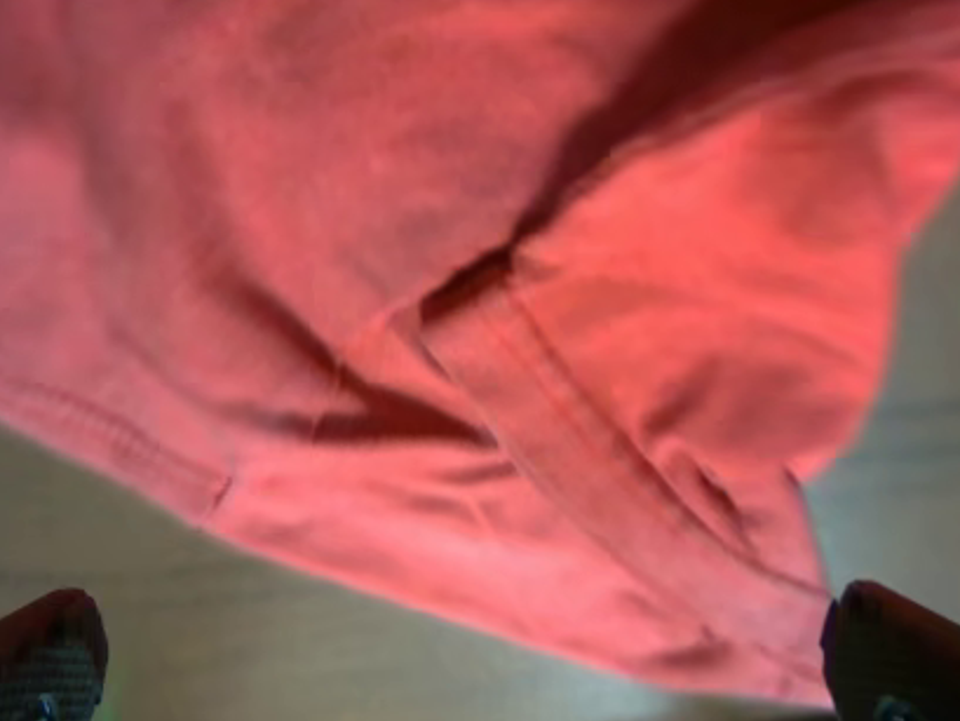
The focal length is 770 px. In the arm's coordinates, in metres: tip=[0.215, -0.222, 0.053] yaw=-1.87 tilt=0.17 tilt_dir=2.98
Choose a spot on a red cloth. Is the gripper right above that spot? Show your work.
Red cloth: at (390, 226)
Where the gripper would land: (453, 347)
Offset right in the image ≈ -0.011 m
Offset up in the image ≈ 0.024 m
Image right, in the arm's axes = (cos(yaw), sin(yaw)) = (cos(-1.87), sin(-1.87)) = (-0.295, -0.956)
Image up, in the arm's axes = (-sin(yaw), cos(yaw)) = (0.956, -0.295)
Move = offset right × image right + offset up × image up = -0.011 × (-0.295, -0.956) + 0.024 × (0.956, -0.295) = (0.026, 0.003) m
Goal = tip + move = (0.215, -0.222) + (0.026, 0.003) = (0.241, -0.219) m
Distance to move = √(0.026² + 0.003²) = 0.026 m
Lined up (within 0.02 m)? 0.026 ≥ 0.02, so no
